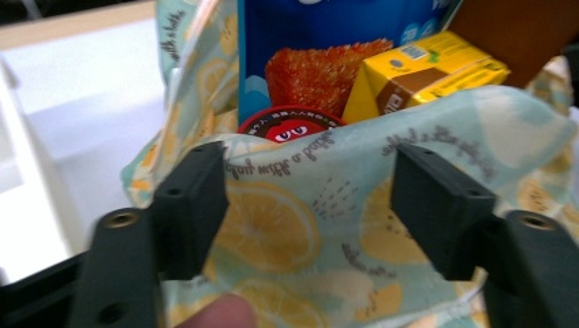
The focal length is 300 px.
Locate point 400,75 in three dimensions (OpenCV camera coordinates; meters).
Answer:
(0.047, -0.037, 0.124)

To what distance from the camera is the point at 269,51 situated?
0.457 ft

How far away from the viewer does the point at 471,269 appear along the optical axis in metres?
0.073

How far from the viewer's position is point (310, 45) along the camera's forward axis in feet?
0.447

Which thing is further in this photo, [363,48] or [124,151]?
[124,151]

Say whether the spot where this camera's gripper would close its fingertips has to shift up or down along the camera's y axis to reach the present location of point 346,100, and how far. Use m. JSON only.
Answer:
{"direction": "up", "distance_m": 0.041}

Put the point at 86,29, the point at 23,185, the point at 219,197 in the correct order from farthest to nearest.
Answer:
1. the point at 86,29
2. the point at 23,185
3. the point at 219,197

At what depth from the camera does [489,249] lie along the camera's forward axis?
68mm

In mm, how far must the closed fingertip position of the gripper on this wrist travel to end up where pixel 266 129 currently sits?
42

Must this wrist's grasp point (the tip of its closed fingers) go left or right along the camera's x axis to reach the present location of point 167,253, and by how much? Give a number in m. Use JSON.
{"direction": "left", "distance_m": 0.040}

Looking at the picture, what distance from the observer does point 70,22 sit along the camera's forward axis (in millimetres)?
343

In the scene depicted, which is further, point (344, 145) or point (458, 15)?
point (458, 15)

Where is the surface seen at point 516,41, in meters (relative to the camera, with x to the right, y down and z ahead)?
(0.107, -0.057, 0.137)

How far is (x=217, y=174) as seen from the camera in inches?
3.44

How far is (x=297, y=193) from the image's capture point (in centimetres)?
10.3

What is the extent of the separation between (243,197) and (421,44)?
0.111 meters

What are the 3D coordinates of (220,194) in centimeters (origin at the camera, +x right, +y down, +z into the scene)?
(-2.1, 1.0, 9.0)

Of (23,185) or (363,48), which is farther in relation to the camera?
(23,185)

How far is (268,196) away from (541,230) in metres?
0.074

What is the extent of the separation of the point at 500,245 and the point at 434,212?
1.6cm

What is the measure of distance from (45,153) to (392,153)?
8.93 inches

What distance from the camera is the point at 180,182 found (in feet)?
0.245

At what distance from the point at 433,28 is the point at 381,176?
11.4cm

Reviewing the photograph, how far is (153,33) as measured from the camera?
0.324 m

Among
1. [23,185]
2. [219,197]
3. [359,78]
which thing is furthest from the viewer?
[23,185]

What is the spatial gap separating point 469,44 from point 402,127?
0.087 meters

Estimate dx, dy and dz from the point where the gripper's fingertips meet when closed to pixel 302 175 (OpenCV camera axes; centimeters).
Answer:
(-0.6, -0.2, -1.1)
